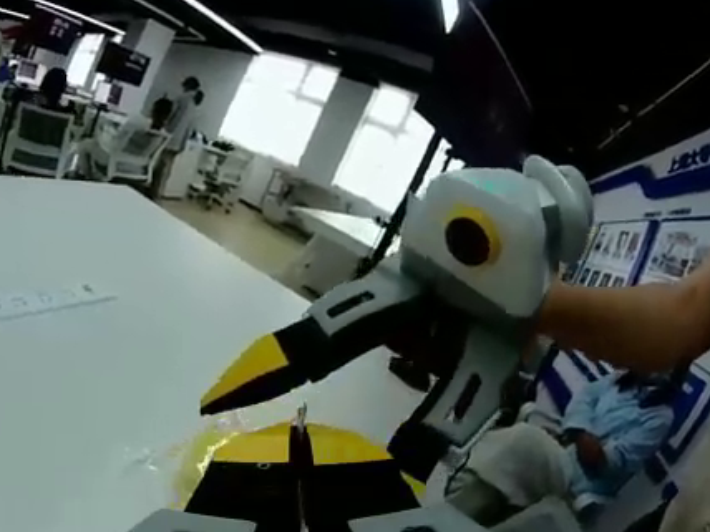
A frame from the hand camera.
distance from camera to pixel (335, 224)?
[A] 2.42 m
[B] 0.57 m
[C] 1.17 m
[A] 2.42 m
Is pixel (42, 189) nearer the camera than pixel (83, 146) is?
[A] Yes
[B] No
[A] Yes
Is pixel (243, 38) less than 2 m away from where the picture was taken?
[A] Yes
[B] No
[B] No
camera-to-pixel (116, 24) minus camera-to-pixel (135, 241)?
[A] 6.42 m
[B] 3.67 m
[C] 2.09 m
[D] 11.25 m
[B] 3.67 m
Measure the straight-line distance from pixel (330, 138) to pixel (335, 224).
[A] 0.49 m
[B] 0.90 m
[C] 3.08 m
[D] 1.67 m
[C] 3.08 m
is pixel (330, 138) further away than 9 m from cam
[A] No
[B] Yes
[A] No
